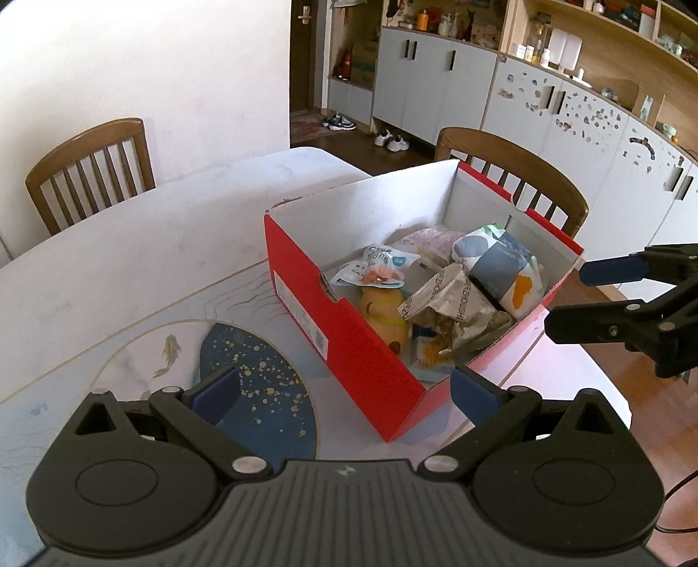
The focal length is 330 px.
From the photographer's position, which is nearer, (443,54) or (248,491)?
(248,491)

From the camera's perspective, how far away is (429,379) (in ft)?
0.97

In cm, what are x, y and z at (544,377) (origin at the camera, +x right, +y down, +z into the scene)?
(22.2, 10.1, 30.9)

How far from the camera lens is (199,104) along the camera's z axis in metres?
0.96

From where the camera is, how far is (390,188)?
0.36 meters

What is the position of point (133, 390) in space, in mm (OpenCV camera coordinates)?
(-215, 102, 263)

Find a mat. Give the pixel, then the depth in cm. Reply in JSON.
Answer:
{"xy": [258, 392], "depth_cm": 28.3}

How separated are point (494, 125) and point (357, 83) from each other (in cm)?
134.9

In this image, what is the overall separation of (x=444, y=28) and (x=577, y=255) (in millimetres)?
2407

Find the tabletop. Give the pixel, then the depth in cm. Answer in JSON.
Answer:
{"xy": [130, 244], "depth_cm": 40.2}

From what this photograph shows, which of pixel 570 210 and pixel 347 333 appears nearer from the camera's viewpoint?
pixel 347 333

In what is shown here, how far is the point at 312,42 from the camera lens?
7.933ft

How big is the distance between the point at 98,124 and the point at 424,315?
1.16 metres

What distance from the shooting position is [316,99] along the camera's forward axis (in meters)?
2.82

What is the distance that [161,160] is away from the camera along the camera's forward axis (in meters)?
1.00

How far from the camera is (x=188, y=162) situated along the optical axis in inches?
42.83

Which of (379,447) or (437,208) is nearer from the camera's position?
(379,447)

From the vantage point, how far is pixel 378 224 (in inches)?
15.52

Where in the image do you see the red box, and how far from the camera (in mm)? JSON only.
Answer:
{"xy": [349, 331], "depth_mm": 232}

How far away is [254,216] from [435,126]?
2.04 m
